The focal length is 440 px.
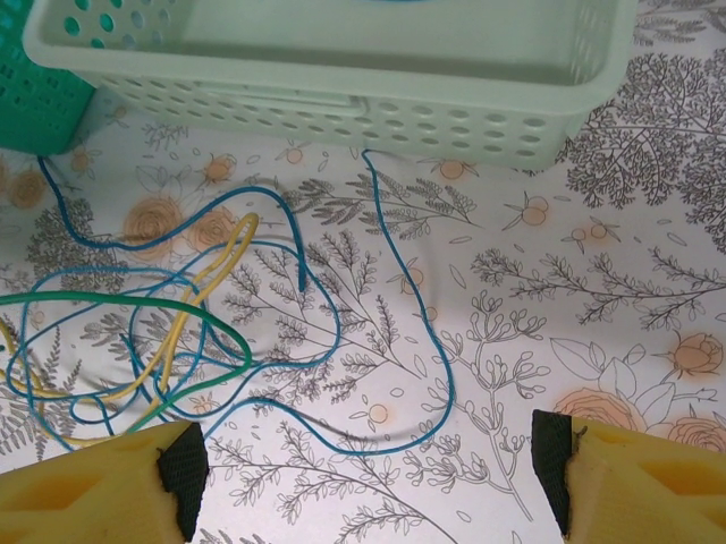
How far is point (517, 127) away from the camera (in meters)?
0.177

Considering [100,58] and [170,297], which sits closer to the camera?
[100,58]

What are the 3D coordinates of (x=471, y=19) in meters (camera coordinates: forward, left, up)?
(0.243, -0.058, 0.140)

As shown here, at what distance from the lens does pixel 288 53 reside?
26.7 cm

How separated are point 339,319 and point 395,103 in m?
0.108

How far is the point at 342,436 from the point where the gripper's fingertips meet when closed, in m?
0.133

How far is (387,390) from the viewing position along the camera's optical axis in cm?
21.7

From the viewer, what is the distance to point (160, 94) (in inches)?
8.95

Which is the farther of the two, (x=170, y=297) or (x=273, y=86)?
(x=170, y=297)

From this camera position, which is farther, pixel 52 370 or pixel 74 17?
pixel 52 370

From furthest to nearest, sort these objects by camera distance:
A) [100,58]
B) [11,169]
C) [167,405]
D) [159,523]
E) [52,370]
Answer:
1. [11,169]
2. [52,370]
3. [167,405]
4. [100,58]
5. [159,523]

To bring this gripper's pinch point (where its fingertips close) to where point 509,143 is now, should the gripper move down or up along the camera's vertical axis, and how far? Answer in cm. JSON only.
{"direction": "up", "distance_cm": 9.2}

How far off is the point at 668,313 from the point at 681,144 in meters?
0.082

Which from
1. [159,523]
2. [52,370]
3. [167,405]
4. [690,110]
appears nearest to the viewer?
[159,523]

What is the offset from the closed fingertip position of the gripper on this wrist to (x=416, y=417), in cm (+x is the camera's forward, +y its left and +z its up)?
(11.8, -2.3, -3.4)

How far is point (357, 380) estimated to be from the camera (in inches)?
8.70

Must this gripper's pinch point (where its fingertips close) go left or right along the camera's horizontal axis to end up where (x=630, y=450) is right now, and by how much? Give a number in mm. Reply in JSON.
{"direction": "right", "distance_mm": 43}

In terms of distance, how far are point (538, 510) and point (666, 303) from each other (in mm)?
109

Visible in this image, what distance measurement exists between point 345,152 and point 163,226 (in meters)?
0.118

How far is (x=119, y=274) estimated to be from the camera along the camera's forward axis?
265mm

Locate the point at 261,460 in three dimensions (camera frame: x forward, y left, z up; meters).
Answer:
(0.224, 0.053, -0.096)

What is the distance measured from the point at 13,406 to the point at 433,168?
0.284 meters

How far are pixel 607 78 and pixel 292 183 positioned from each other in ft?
0.536

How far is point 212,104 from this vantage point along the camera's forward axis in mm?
227

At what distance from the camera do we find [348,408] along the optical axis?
21.9cm

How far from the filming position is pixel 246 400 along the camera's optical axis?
9.12 inches

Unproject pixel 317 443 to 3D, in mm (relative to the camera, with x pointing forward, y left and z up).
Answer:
(219, 24, -85)
